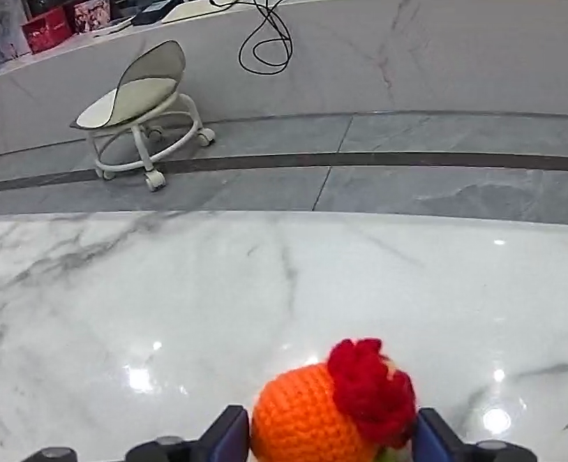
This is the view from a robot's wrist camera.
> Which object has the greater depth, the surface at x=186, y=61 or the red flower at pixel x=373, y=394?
surface at x=186, y=61
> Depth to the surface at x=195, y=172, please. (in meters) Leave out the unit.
1.20
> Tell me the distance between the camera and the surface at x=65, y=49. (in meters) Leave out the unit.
1.43
